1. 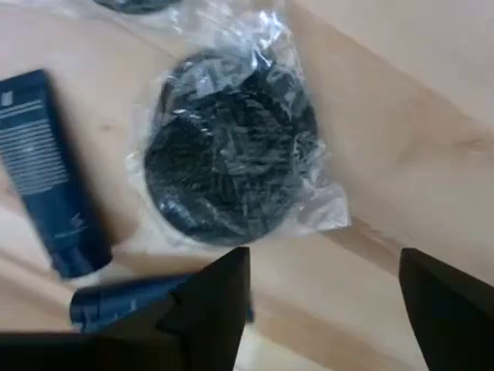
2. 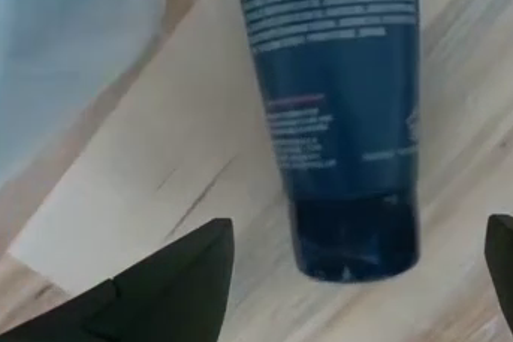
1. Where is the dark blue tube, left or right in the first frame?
Left.
